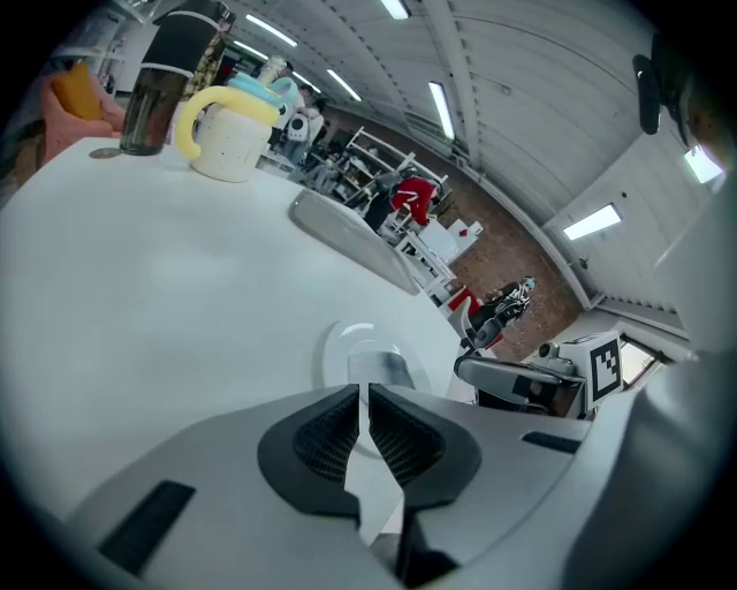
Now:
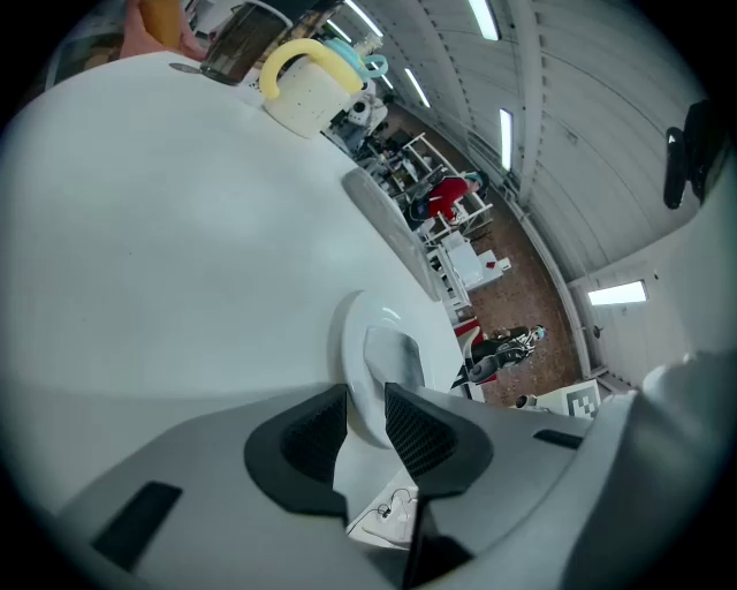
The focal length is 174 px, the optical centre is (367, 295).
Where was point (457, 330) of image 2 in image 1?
[451, 304]
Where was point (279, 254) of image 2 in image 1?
[245, 322]
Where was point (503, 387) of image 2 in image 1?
[512, 343]
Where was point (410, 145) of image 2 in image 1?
[353, 142]
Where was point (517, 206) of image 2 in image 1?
[471, 170]
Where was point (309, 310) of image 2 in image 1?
[288, 363]
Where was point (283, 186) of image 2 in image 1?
[230, 248]
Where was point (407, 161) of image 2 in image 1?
[354, 159]
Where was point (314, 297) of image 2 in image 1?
[290, 349]
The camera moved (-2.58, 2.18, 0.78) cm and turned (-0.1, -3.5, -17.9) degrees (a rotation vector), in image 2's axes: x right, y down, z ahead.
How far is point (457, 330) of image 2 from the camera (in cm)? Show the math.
Same point in image 1: (451, 304)
Lens distortion: small
Corrected for the turn = (451, 304) rotated by (0.1, 3.5, 17.9) degrees = (457, 332)
Disparity in y = 332 - 330 = 2 px, too small to triangulate
Estimated depth: about 307.8 cm
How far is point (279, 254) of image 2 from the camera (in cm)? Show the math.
Same point in image 1: (245, 322)
Lens distortion: too large to triangulate
Estimated depth: about 11.8 cm
